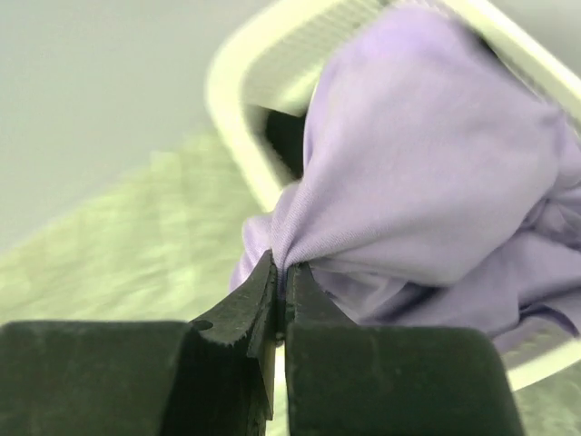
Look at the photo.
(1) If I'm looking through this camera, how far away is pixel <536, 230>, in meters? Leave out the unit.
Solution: 0.225
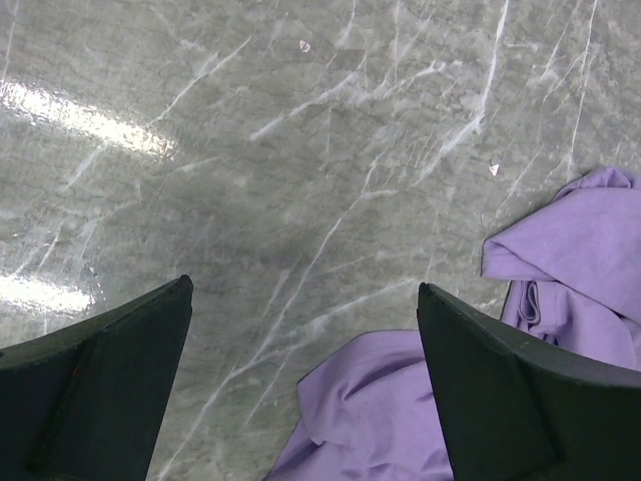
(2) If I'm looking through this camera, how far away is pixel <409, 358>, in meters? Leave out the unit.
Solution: 0.300
